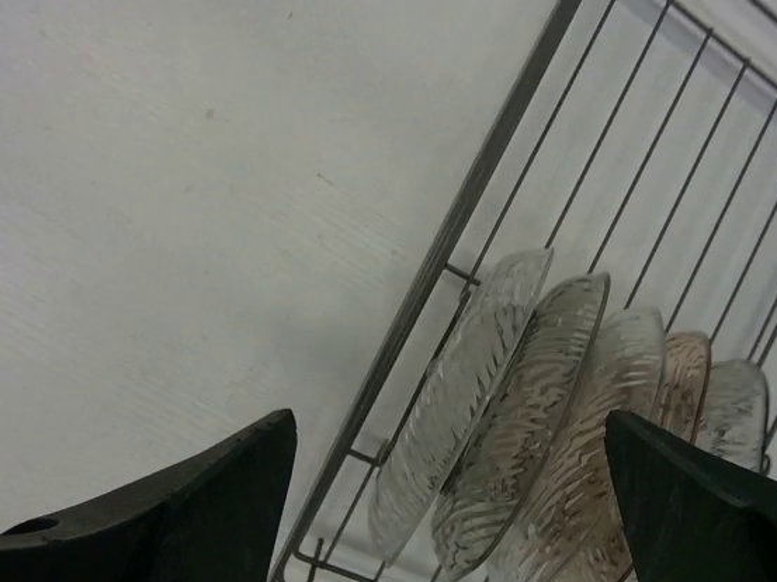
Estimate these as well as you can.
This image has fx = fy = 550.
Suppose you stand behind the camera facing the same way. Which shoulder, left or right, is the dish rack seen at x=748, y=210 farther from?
left
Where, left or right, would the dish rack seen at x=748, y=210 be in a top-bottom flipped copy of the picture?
right
